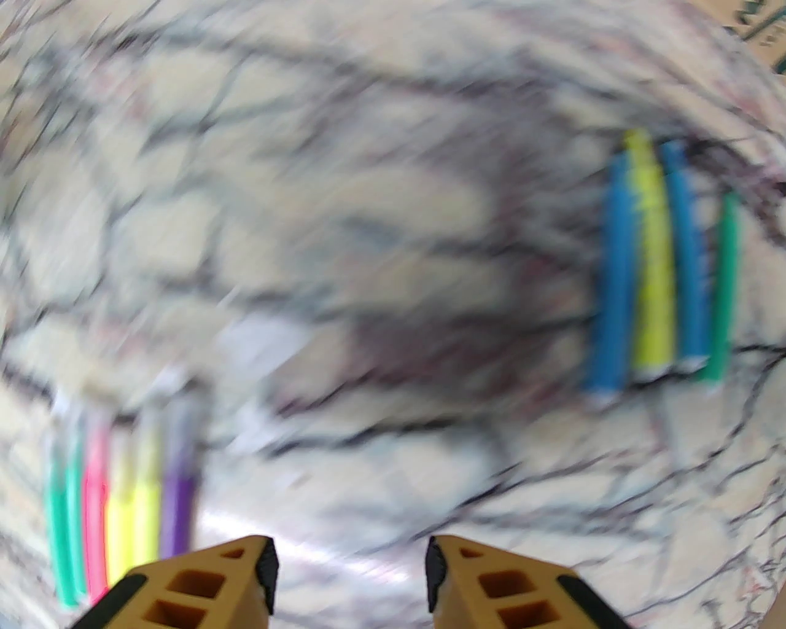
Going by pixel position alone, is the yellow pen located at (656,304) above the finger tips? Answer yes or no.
yes
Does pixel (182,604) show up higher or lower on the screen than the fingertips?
lower
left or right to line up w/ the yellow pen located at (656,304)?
right
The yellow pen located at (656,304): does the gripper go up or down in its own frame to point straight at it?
up
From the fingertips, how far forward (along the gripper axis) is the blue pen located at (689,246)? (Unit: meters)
0.084 meters
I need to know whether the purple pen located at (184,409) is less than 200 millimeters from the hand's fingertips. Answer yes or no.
yes
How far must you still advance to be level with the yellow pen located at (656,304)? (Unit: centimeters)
7.0 centimeters
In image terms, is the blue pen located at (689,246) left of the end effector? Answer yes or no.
no
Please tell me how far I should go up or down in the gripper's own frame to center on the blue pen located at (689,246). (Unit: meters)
up 0.050 meters
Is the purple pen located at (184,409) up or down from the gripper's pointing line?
down
